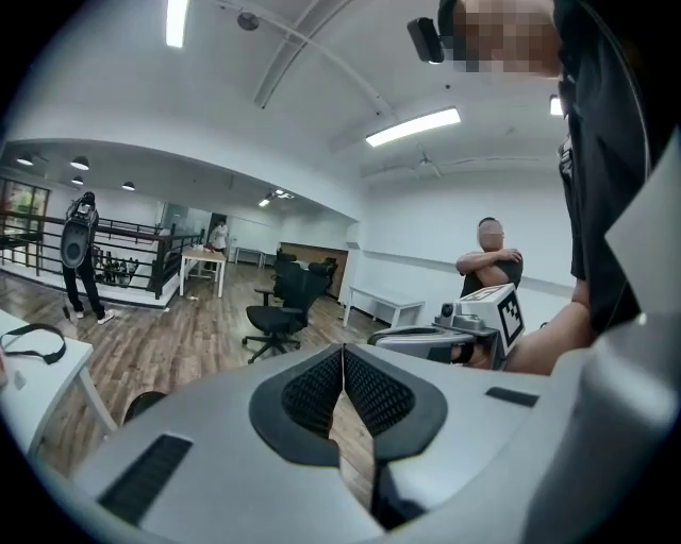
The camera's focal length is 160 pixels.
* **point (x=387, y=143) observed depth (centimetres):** 231
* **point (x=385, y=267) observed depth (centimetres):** 328
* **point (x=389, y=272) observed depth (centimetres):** 319
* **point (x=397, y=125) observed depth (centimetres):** 145
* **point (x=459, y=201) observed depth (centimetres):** 223
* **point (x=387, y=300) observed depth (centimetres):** 215
